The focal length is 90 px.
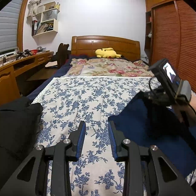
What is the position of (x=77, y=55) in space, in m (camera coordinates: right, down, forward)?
(-0.369, -0.796, 1.578)

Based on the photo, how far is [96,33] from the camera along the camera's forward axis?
157.4cm

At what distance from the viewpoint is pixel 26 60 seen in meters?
0.93

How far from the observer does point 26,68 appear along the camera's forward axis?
35.75 inches

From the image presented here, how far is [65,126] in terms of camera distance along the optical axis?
0.949ft

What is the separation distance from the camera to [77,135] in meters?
0.09

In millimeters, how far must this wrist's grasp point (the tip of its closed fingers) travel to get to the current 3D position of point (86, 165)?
137

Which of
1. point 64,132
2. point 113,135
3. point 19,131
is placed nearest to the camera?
point 113,135

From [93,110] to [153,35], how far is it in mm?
1864

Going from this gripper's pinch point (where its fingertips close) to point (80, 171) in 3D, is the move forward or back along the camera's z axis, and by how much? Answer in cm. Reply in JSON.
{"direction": "forward", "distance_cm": 3.7}

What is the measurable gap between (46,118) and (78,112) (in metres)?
0.14

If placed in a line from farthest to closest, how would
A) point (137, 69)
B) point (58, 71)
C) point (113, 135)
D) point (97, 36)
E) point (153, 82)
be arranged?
1. point (97, 36)
2. point (137, 69)
3. point (58, 71)
4. point (153, 82)
5. point (113, 135)

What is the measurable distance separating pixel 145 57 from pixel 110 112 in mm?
2045

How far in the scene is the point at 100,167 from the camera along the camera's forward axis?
0.18 m

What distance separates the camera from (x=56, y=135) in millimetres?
260

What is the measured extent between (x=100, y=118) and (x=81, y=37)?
1801 millimetres

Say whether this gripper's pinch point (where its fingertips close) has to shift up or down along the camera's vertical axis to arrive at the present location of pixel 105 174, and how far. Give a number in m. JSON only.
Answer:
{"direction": "down", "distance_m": 0.135}

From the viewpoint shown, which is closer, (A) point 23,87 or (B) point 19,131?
(B) point 19,131

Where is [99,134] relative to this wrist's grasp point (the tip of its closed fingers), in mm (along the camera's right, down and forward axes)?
(8, 78, 161)

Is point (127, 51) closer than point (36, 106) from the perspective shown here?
No

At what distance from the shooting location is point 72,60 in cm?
140.7

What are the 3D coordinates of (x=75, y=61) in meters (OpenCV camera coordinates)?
(-0.350, -0.586, 1.382)

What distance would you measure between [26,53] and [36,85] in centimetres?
63.9

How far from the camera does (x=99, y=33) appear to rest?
1.58 metres

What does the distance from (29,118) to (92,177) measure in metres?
0.24

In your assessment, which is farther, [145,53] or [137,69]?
[145,53]

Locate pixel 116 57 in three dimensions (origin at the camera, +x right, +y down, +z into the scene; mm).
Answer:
(347, -734, 1580)
